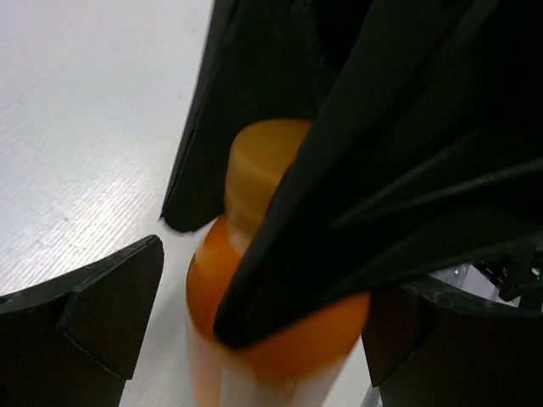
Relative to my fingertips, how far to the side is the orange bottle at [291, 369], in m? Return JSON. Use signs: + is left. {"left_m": -0.012}
